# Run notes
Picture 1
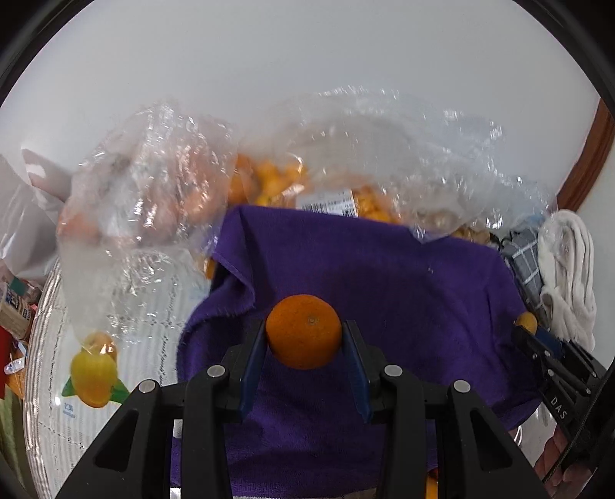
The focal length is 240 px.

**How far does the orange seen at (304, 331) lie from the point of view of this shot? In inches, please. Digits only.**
4.2

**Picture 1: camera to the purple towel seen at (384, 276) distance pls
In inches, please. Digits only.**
8.5

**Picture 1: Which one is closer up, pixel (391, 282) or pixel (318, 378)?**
pixel (318, 378)

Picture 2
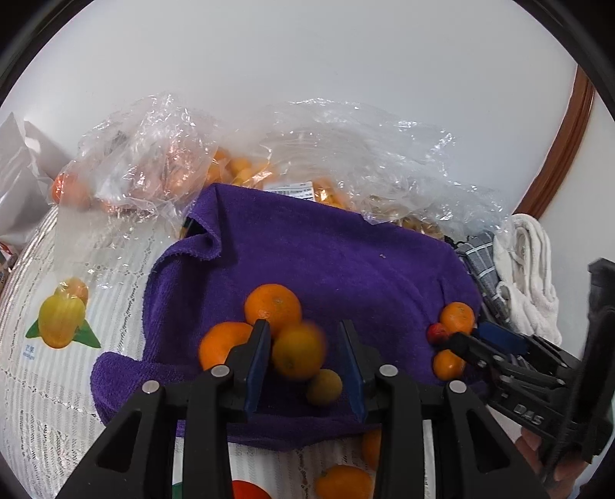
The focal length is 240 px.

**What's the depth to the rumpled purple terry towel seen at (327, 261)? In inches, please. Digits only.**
9.4

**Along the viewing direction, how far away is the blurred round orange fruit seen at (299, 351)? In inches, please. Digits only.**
5.3

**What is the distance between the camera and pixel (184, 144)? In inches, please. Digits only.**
7.6

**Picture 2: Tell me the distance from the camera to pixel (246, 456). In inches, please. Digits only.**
4.2

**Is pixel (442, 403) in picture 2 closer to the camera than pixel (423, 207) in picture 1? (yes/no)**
Yes

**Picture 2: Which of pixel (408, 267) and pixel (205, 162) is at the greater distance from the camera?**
pixel (408, 267)

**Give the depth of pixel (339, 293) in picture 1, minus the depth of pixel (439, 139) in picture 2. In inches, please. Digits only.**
-2.0

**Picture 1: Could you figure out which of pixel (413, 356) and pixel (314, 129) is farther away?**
pixel (314, 129)

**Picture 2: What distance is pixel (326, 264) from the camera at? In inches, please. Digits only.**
9.3

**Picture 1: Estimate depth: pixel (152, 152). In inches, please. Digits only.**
6.1

